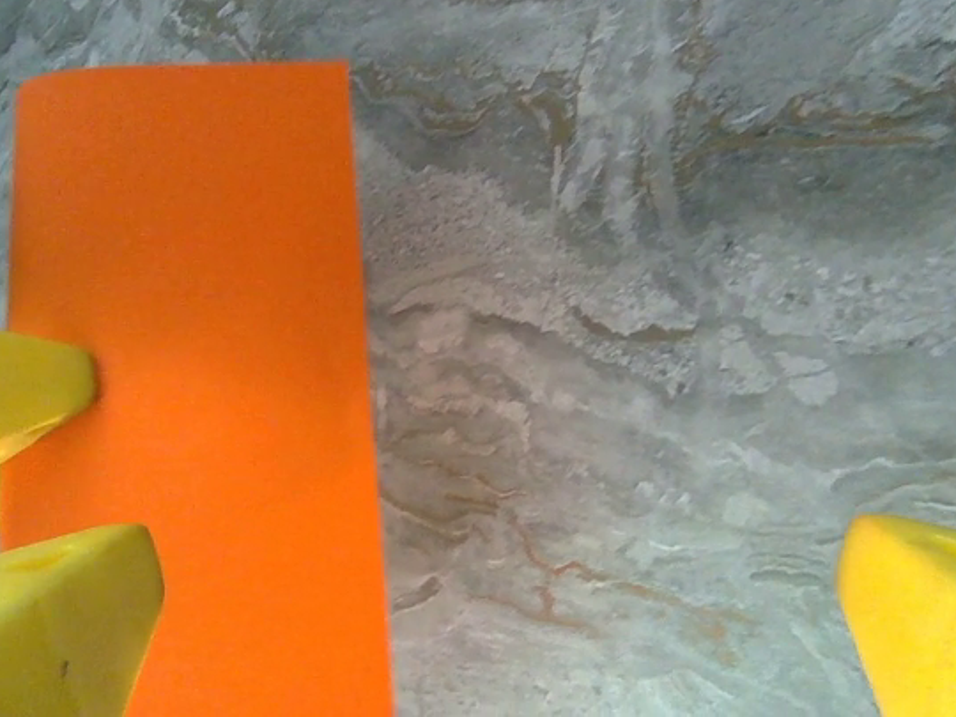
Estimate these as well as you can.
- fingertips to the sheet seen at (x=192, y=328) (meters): 0.119
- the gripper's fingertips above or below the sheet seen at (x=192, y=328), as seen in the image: below
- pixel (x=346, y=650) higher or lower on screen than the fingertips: lower
